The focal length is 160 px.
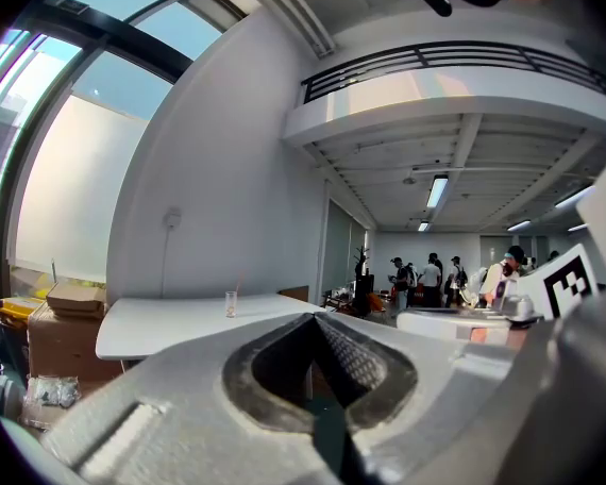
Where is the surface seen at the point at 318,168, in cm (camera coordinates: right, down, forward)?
(21.0, -104.9, 213.3)

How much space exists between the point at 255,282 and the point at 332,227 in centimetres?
203.0

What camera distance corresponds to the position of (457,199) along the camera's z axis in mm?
2482

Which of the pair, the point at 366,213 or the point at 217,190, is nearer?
the point at 217,190

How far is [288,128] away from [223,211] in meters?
1.210

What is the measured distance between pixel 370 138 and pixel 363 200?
199.3cm

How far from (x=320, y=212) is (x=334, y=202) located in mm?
895

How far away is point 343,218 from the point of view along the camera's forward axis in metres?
3.584

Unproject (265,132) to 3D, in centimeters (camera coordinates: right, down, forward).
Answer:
(-40.3, -112.9, 143.9)

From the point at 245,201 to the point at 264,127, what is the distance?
83.7 centimetres

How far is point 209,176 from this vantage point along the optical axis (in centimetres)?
107.2

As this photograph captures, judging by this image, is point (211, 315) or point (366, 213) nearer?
point (211, 315)

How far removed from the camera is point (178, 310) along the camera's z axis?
710mm

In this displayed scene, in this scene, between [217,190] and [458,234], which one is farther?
[458,234]

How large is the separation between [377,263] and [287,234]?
378.2cm

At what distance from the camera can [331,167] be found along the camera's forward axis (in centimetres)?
237.4

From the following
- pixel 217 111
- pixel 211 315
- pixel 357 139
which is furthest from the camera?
pixel 357 139

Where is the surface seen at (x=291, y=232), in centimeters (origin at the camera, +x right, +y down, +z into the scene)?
(-13.2, -11.8, 187.2)

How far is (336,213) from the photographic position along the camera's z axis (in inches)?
127.96

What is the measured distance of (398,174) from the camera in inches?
90.35

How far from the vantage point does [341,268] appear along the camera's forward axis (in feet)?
11.713

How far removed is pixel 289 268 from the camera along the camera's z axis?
6.088 feet

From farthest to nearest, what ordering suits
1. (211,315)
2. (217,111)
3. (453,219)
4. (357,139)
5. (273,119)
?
(453,219), (357,139), (273,119), (217,111), (211,315)
